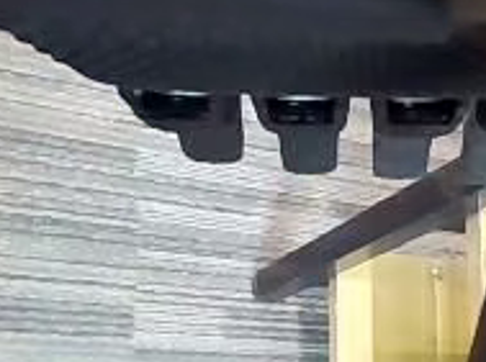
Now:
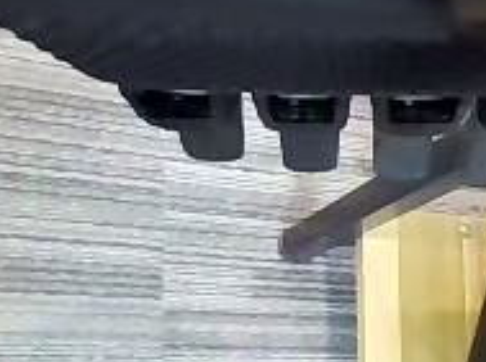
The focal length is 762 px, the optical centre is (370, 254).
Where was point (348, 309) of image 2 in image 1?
[321, 349]
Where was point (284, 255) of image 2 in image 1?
[257, 295]
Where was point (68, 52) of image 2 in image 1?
on the gripper
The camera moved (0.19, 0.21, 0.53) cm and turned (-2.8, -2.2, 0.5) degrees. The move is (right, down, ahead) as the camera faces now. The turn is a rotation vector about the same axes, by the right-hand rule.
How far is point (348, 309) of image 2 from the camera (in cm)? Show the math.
Same point in image 1: (321, 349)
Lens distortion: small
With the camera's turn undone = (321, 349) rotated by (2.8, 2.2, -0.5) degrees = (351, 312)
Parallax in x = 351 − 348 = 3 px, too small to triangulate
Depth by eye ≈ 65.2 cm
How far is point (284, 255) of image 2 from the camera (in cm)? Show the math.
Same point in image 1: (257, 295)
Lens distortion: small
With the camera's turn undone = (257, 295) rotated by (2.8, 2.2, -0.5) degrees = (287, 258)
Parallax in x = 287 − 284 = 3 px, too small to triangulate
Depth by eye ≈ 63.4 cm
